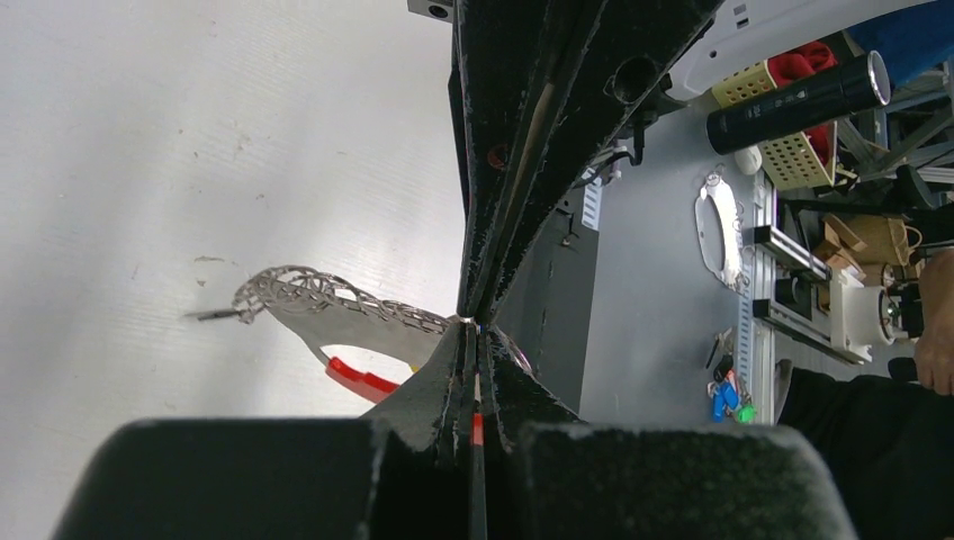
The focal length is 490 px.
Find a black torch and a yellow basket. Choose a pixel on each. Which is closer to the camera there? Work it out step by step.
Black torch: pixel (849, 89), depth ≈ 61.1 cm
Yellow basket: pixel (793, 165), depth ≈ 83.1 cm
Compare the depths: 61.1 < 83.1
Closer to the camera: black torch
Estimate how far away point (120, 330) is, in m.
0.29
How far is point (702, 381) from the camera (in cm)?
66.0
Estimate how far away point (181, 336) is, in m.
0.30
